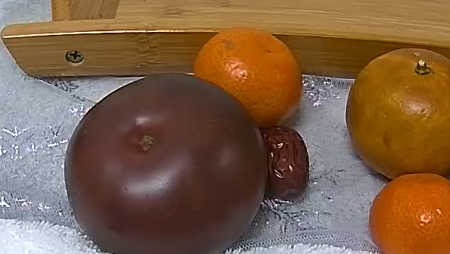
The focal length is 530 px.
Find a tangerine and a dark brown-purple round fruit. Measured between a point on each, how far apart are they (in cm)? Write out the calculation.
Tangerine: at (421, 221), depth: about 16.0 cm
Dark brown-purple round fruit: at (165, 179), depth: about 15.3 cm
Gap in the image plane: about 8.3 cm
Depth gap = 16.0 - 15.3 = 0.7 cm
Distance = sqrt(gap in the image plane^2 + depth gap^2) = sqrt(8.3^2 + 0.7^2) = 8.3 cm
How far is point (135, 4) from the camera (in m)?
0.270
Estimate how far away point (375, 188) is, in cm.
19.4
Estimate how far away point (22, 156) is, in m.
0.205
